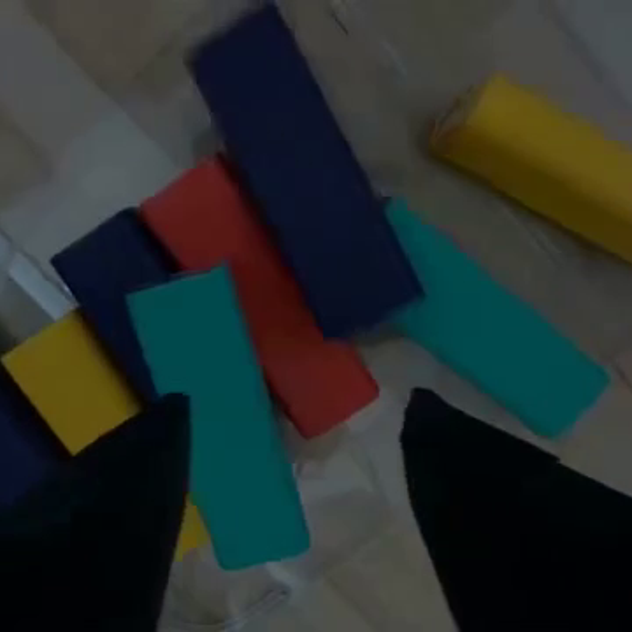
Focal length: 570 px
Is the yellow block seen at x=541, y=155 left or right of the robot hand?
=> right
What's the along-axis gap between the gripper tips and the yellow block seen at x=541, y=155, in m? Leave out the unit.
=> 0.03
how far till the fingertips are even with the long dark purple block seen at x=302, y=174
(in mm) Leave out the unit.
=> 32
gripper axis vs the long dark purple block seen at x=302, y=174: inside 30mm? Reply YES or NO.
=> NO
